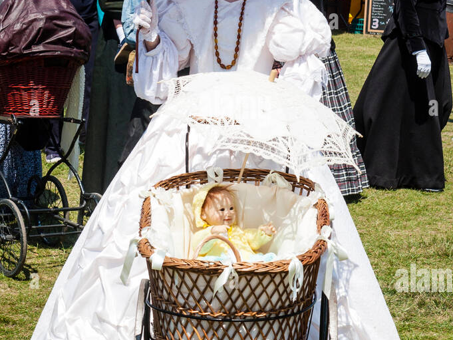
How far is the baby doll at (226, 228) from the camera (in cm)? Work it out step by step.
Edges: (193, 234), (274, 234)
Actual size ≈ 28.7 cm
Apparent size = 274 − 193 = 81 px
Focal length ≈ 1020 px
Depth = focal length × actual size ÷ apparent size = 1020 × 28.7 ÷ 81 = 361.4 cm
